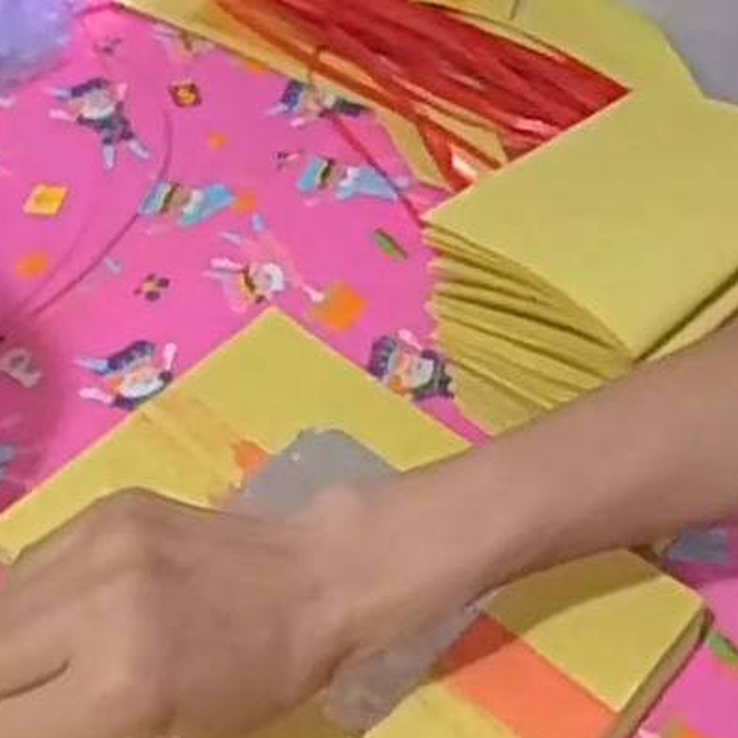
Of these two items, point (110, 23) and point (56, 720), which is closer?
point (56, 720)

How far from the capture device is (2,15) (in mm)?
733

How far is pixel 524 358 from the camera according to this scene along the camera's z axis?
20.15 inches

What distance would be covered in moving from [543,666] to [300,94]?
39.6cm

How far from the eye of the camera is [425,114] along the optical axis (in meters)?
0.699

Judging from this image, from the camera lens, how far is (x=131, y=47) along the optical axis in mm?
758

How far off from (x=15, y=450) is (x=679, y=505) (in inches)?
12.24

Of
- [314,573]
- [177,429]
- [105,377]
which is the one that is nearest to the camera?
[314,573]

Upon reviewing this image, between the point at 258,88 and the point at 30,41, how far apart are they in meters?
0.138

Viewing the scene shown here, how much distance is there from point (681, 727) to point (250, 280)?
0.292 meters

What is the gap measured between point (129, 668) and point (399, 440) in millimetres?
214

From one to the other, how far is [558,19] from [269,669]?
0.464 meters

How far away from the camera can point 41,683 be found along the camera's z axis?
34.0 cm

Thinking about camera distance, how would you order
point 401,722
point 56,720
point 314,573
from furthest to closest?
point 401,722 → point 314,573 → point 56,720

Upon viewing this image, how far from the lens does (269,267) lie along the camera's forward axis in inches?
25.00

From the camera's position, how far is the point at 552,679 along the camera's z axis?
451 millimetres

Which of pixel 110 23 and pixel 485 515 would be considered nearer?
pixel 485 515

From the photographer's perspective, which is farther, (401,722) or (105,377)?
(105,377)

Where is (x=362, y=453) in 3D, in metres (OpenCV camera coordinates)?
(-0.002, 0.034, 0.520)

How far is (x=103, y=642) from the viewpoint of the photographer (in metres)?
0.337

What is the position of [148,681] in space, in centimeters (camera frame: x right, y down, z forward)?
(-5.6, 7.9, 33.4)

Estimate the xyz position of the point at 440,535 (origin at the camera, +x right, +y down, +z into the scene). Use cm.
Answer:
(2.2, 4.9, 37.8)

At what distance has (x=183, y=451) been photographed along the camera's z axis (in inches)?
20.52
